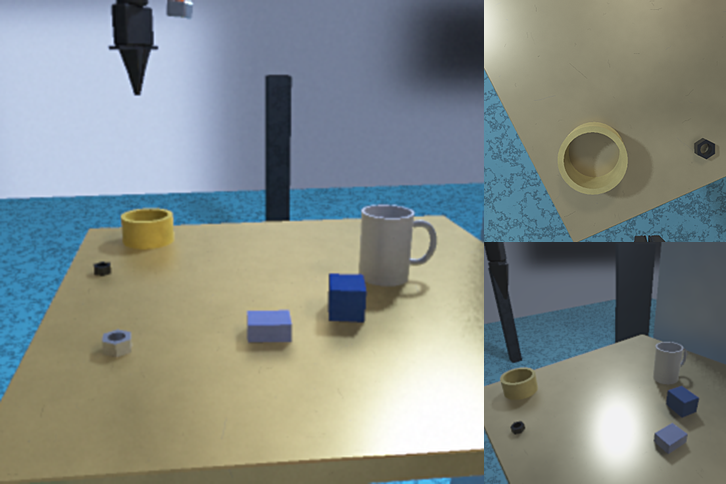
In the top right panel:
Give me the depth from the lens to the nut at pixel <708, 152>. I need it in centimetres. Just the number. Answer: 37.3
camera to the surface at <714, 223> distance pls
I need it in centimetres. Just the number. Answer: 136.7
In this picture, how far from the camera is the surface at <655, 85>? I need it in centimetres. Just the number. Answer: 37.0
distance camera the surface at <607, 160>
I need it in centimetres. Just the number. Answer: 38.1
